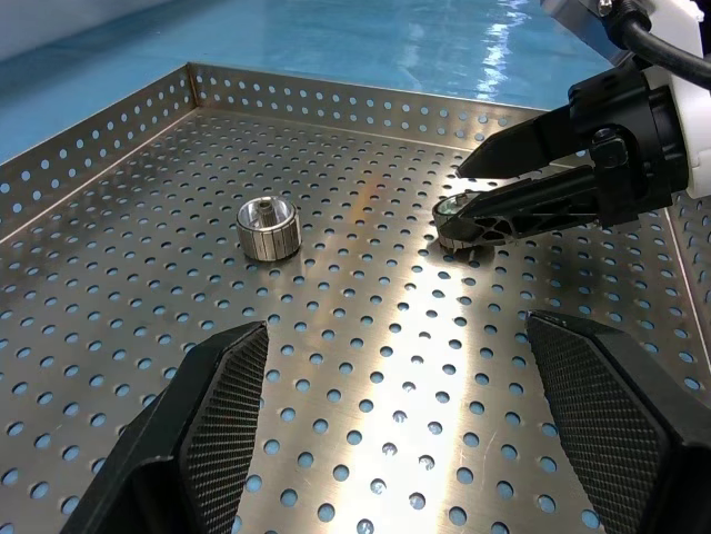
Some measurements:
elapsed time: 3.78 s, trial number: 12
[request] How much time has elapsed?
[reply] 3.78 s
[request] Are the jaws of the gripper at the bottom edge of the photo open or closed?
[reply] Open
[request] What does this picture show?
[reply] A robot gripper's view of a perforated metal tray with a knurled metal part standing on it, while another robot arm reaches in from the right to a similar part.
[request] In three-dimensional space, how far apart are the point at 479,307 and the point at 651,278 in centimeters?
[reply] 10.2
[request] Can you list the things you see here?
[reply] A perforated metal tray, two round knurled metal parts, a black and white robot arm with a gripper, two dark gripper fingers in front, and a shiny blue surface.
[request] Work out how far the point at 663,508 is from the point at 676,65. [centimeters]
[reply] 13.3
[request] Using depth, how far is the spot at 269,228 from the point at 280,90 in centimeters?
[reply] 17.4
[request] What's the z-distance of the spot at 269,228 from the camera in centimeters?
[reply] 23.4
